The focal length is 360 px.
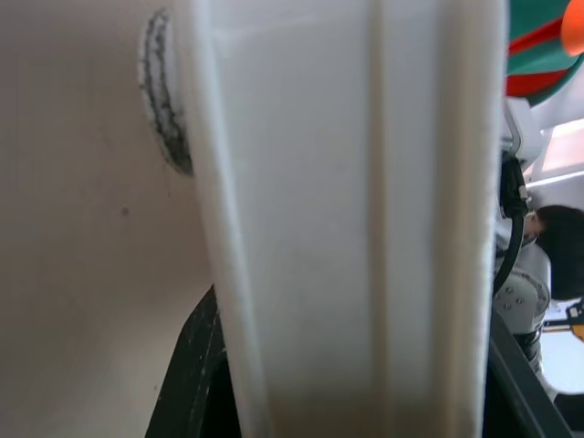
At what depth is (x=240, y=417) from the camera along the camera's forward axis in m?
0.06

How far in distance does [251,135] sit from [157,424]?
0.05 meters

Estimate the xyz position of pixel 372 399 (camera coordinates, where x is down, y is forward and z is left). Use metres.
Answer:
(0.030, 0.059, -0.013)

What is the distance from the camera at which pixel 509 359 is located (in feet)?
0.20

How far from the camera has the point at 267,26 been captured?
52 mm

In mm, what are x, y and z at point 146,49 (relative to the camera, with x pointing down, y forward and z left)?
(-27, 56, 23)

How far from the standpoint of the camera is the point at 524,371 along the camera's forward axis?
61 millimetres

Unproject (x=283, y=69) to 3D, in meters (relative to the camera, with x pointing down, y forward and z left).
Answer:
(-0.022, 0.053, 0.001)

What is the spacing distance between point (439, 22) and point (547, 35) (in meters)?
0.34

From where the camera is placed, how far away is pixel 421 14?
5.1 cm

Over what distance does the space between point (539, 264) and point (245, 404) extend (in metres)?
0.33

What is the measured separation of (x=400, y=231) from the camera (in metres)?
0.06

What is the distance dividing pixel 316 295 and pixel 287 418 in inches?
0.86

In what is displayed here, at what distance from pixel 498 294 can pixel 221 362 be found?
10.80 inches

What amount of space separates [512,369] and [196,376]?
0.177 ft

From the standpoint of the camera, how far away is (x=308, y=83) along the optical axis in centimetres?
5.4

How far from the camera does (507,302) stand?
0.911 feet

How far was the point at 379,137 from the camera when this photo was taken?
0.06 metres
